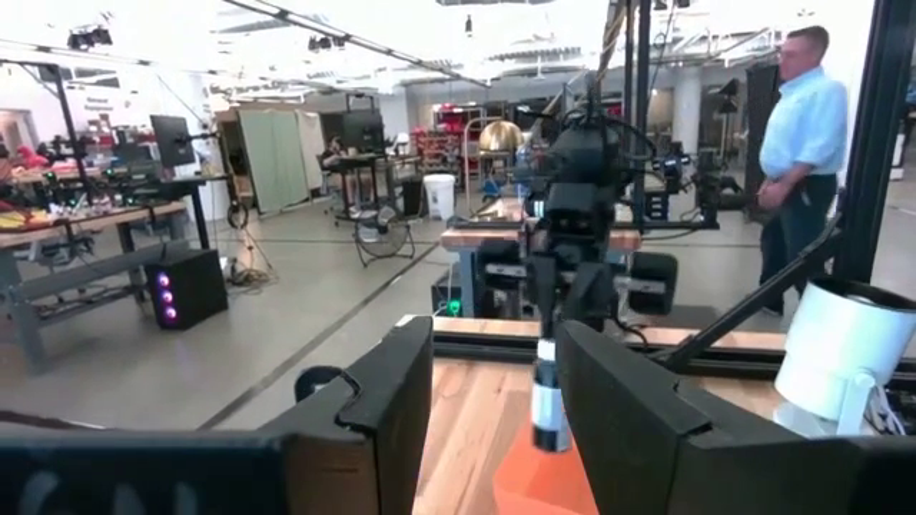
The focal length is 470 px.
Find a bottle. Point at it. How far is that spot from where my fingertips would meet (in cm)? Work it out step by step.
Where the fingertips would meet: pixel (503, 342), depth: about 11.0 cm
Bottle: pixel (548, 417), depth: about 38.0 cm
Ahead = object depth - fingertip depth = 38.0 - 11.0 = 27.0 cm
Right of the fingertips: about 6.2 cm
Down from the fingertips: about 10.8 cm
Total distance = sqrt(ahead^2 + right^2 + down^2) = sqrt(27.0^2 + 6.2^2 + 10.8^2) = 29.7 cm
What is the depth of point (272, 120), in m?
4.69
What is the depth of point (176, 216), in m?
3.54
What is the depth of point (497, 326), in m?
0.97
